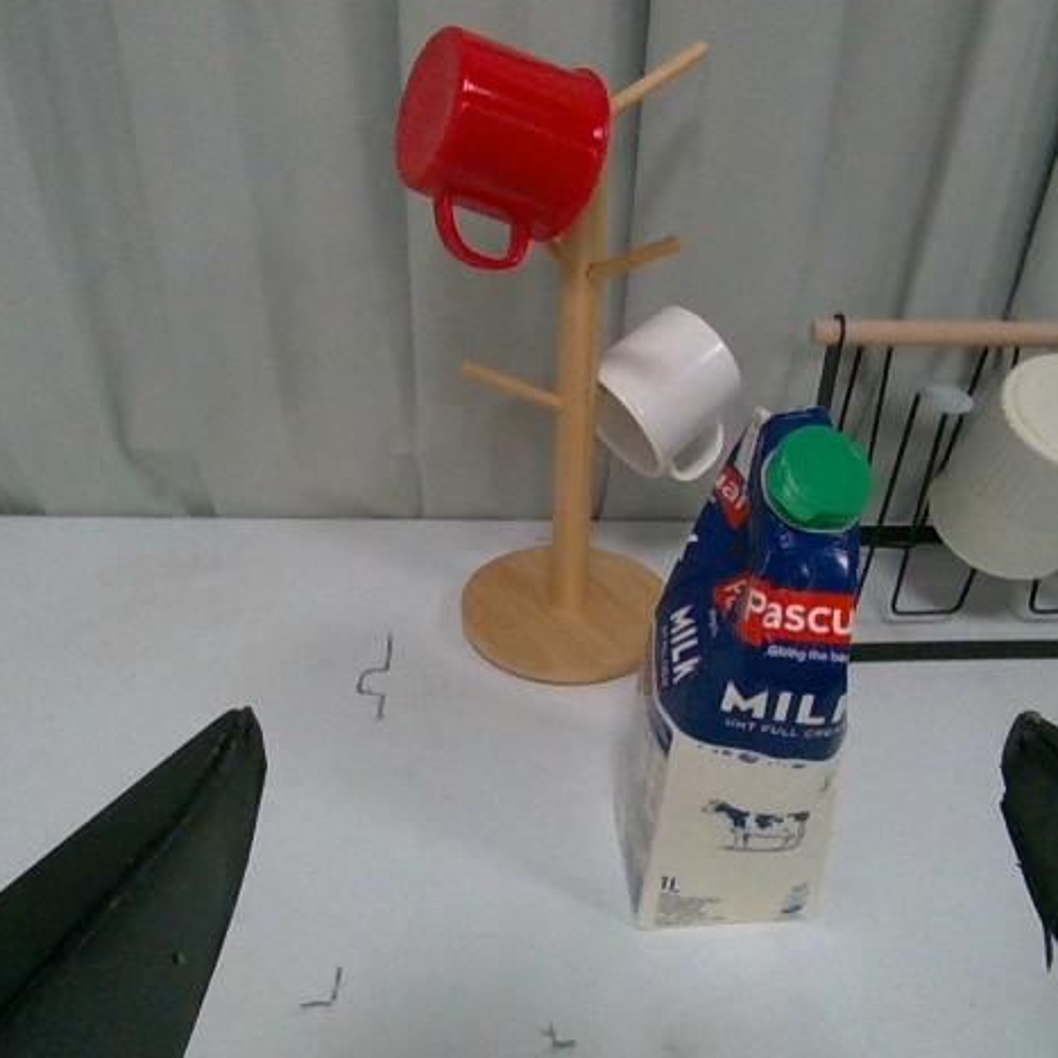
In this image, the depth of the cup near (x=667, y=377) is roughly 18.3 in.
Given the wooden mug tree and the red mug, the farther one from the lens is the wooden mug tree.
The distance separating the red mug near (x=501, y=139) and the cup near (x=667, y=377) is roughly 6.1 in.
The width of the red mug is 3.4 in.
